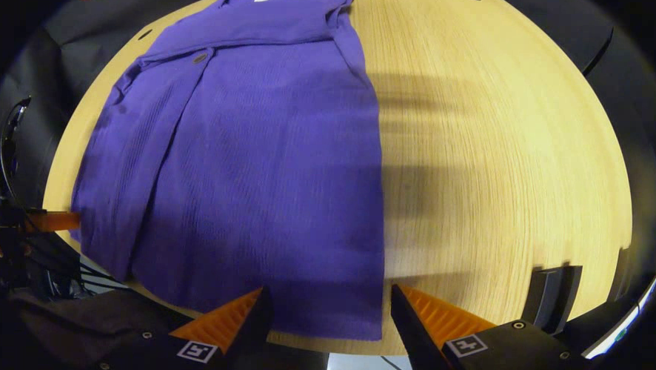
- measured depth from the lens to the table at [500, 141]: 157 mm
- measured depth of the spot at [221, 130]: 182 mm
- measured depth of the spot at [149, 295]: 165 mm
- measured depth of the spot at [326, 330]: 136 mm
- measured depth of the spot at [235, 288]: 149 mm
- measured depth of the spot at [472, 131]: 162 mm
